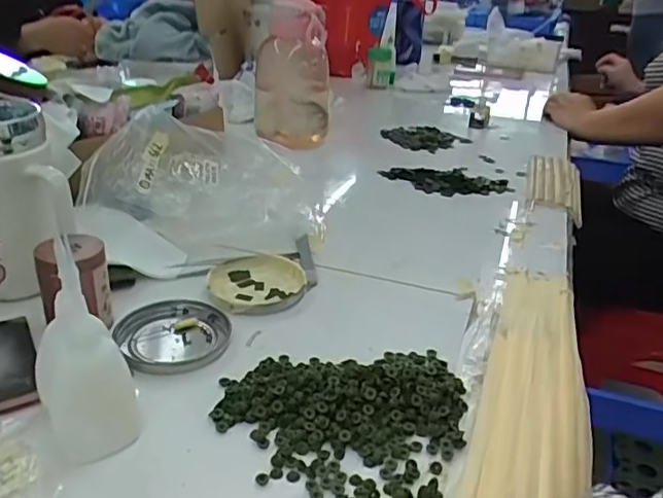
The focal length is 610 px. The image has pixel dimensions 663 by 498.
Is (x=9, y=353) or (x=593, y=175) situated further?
(x=593, y=175)

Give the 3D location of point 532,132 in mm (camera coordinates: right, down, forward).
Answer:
(347, -201, 1051)

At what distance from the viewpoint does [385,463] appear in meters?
0.34

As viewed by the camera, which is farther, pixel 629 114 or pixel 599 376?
pixel 599 376

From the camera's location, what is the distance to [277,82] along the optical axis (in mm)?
850

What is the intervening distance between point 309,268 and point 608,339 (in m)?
0.79

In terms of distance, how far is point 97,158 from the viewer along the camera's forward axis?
54.2 cm

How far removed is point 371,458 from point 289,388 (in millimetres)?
66

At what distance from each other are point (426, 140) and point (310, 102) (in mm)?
186

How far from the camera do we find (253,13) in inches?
41.87

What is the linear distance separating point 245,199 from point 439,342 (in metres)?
0.24

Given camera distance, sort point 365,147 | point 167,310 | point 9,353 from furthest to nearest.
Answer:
point 365,147, point 167,310, point 9,353

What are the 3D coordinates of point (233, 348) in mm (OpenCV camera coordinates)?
(-69, 70, 431)

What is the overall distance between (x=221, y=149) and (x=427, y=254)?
36.5 centimetres

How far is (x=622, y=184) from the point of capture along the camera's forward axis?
114.6 centimetres

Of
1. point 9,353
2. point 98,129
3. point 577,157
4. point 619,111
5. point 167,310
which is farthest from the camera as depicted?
point 577,157

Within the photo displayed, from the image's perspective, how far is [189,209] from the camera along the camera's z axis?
55.9cm

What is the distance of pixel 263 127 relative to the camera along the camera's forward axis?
876 mm

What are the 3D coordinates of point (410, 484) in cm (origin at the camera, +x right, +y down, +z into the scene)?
(4.2, 12.6, 32.7)

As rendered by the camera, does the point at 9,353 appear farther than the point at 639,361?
No

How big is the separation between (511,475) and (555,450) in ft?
0.11

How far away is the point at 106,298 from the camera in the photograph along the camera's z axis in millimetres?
436

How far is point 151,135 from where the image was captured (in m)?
0.58
